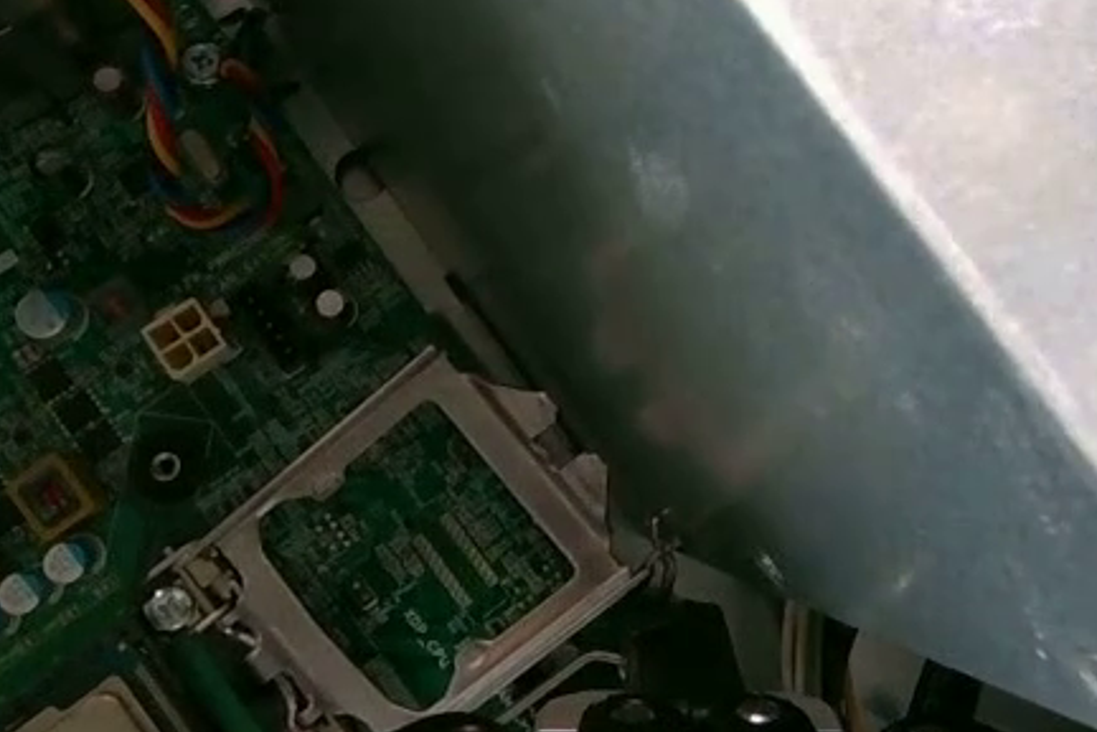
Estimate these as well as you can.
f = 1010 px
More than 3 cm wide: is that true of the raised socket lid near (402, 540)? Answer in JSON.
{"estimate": true}
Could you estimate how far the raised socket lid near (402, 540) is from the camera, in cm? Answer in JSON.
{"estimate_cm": 17.2}
